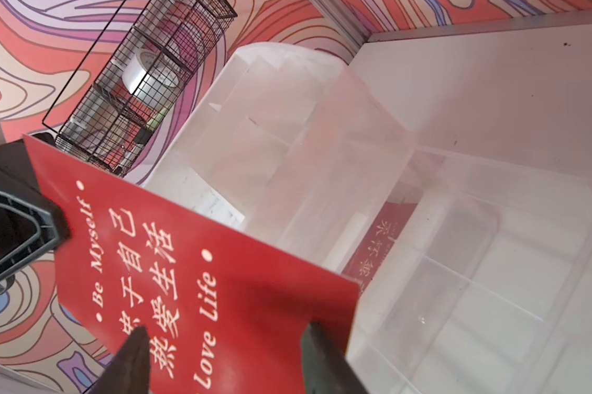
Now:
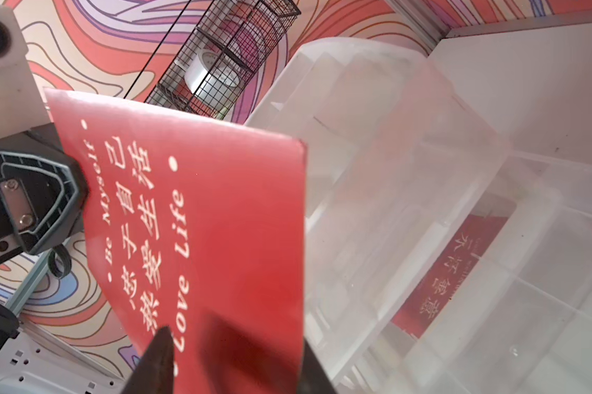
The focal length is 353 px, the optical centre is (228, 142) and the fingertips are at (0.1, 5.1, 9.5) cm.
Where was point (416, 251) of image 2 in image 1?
[342, 238]
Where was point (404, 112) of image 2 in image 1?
[327, 113]
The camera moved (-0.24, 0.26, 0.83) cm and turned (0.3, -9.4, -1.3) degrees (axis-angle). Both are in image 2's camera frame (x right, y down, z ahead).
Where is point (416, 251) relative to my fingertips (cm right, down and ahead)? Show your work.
Same point in image 1: (342, 238)
Lens distortion: small
With the camera's turn undone = (342, 238) rotated by (-0.3, 9.4, 1.3) degrees = (408, 250)
Disparity in x = 408 − 416 = -8 px, too small to triangulate
Depth ≈ 25.5 cm
Right of the camera ≈ 13.7 cm
Down from the camera ≈ 7.4 cm
Offset = (right, down, depth) − fingertips = (13.7, 7.4, 25.5) − (0.1, 5.1, 9.5) = (13.6, 2.3, 16.0) cm
Between the fingers? no
